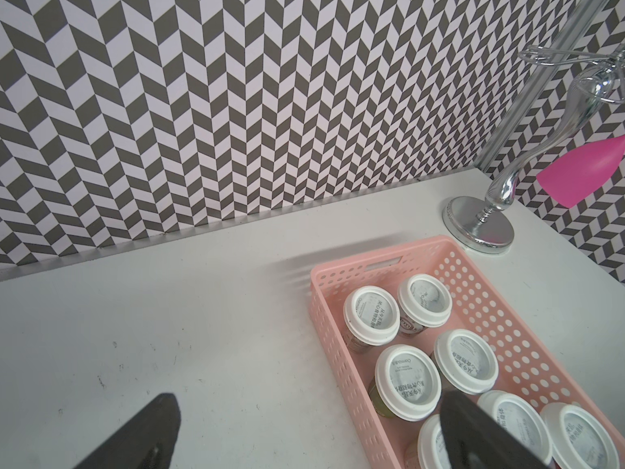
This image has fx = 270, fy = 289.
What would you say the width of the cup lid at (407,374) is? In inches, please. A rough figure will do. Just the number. 3
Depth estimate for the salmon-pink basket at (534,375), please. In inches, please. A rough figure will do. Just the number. 14
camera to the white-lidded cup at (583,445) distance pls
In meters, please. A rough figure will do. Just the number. 0.29
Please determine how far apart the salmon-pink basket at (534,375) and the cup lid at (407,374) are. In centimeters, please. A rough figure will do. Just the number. 20
